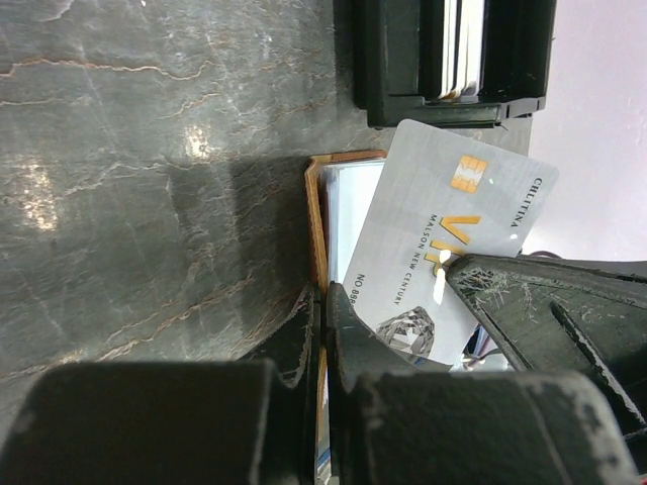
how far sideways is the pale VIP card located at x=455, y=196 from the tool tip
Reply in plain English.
1.7 inches to the right, approximately.

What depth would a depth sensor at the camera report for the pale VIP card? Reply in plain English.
Depth: 5.2 inches.

